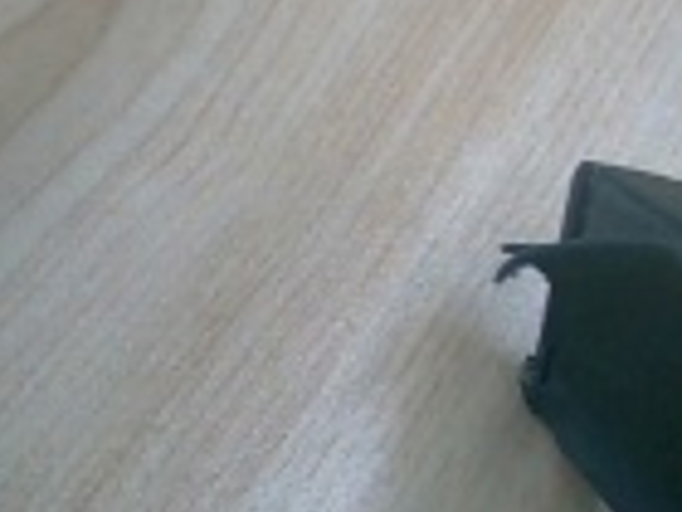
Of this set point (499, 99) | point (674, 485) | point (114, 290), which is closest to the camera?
point (674, 485)

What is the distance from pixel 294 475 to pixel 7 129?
47mm

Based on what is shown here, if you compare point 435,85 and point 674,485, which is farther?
point 435,85

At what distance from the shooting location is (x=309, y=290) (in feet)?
0.36

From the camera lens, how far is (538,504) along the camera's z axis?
10.7 cm

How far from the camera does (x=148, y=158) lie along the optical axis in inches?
4.41

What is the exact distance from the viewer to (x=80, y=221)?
10.7 cm

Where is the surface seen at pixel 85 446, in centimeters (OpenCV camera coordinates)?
(-2.4, 1.8, 9.8)

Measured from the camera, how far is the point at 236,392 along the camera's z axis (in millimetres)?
104

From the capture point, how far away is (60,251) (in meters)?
0.10

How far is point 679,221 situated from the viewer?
0.277ft

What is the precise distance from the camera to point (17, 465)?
0.10 meters

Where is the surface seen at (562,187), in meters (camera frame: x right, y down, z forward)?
(0.022, -0.007, 0.123)

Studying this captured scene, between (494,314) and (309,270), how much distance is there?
0.062 ft

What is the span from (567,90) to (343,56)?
0.03m

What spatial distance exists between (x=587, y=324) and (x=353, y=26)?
50 mm

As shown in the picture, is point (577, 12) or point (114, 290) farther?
point (577, 12)

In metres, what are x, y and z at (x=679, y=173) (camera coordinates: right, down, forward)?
(0.035, -0.009, 0.127)

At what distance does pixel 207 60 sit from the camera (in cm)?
11.9

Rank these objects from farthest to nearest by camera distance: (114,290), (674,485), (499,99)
1. (499,99)
2. (114,290)
3. (674,485)

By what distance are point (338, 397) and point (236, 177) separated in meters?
0.03

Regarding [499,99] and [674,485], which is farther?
[499,99]
